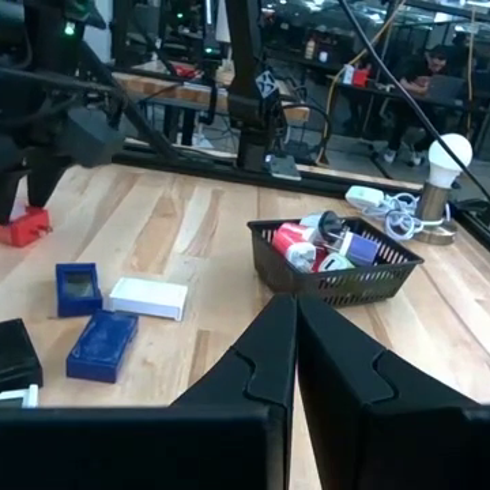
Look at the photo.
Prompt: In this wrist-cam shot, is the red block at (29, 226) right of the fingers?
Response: No.

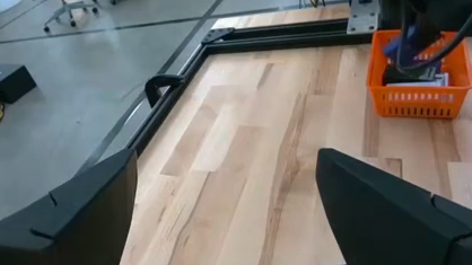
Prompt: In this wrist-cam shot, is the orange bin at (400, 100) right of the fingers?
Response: Yes.

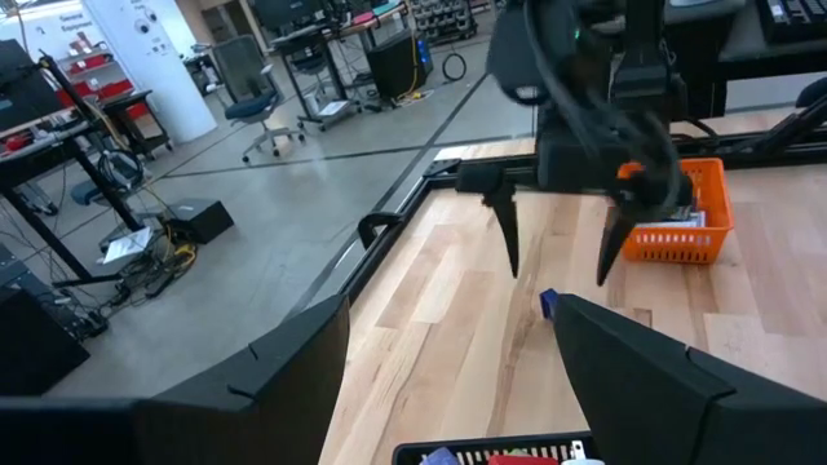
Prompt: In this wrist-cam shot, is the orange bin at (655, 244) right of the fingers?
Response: Yes.

